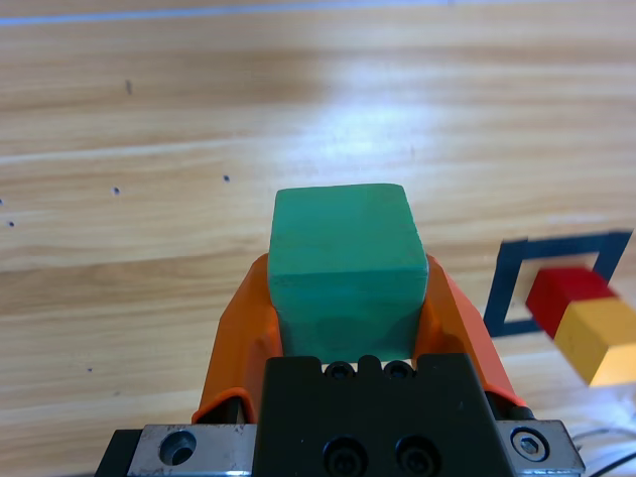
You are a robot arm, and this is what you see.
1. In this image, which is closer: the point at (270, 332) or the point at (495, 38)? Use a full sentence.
When the point at (270, 332) and the point at (495, 38) are compared by distance to the camera, the closer is the point at (270, 332).
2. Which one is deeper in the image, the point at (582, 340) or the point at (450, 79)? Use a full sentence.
Of the point at (450, 79) and the point at (582, 340), the more distant from the viewpoint is the point at (582, 340).
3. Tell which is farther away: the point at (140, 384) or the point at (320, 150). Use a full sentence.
Of the pair the point at (140, 384) and the point at (320, 150), the one farther out is the point at (140, 384).
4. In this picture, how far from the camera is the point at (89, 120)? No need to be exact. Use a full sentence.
The estimated depth of the point at (89, 120) from the camera is 22cm.
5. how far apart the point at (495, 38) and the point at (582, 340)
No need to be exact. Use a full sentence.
A straight line from the point at (495, 38) to the point at (582, 340) would be 20cm long.
